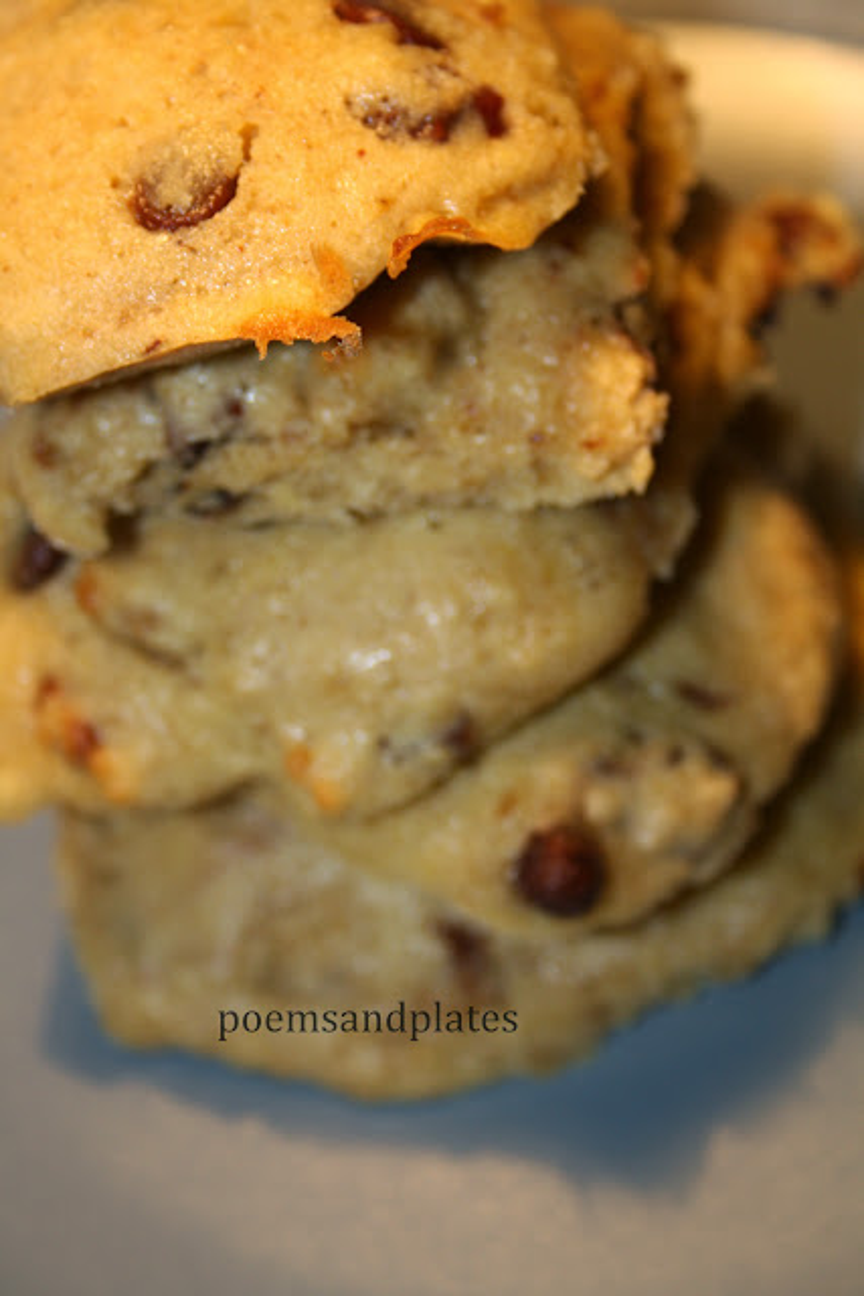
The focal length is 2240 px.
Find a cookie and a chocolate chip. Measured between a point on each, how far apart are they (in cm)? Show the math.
Cookie: pixel (638, 746), depth ≈ 22.7 cm
Chocolate chip: pixel (187, 209), depth ≈ 19.1 cm
Offset across the image ≈ 6.3 cm
Depth offset = 22.7 - 19.1 = 3.6 cm
Distance = √(offset across the image² + depth offset²) = √(6.3² + 3.6²) = 7.3 cm
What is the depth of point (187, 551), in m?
0.226
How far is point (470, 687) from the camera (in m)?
0.217
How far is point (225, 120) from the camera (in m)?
0.193
